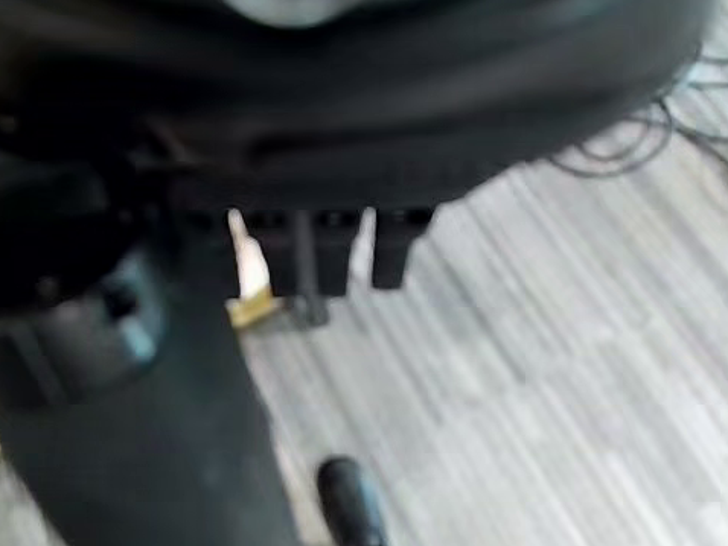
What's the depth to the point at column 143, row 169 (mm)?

61 mm, roughly.

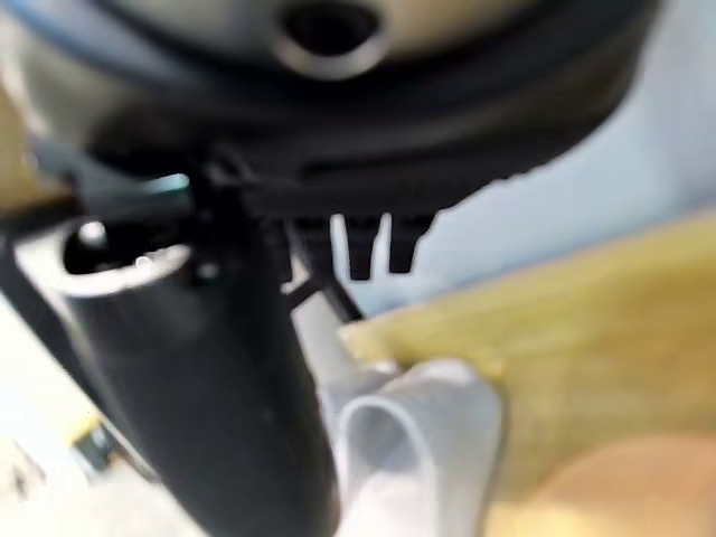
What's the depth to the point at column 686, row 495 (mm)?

159 mm, roughly.

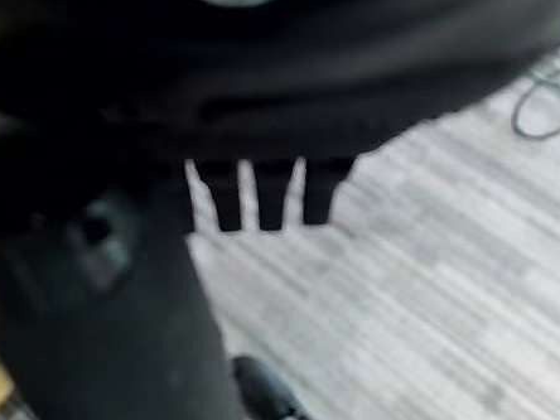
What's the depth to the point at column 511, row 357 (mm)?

508 mm, roughly.

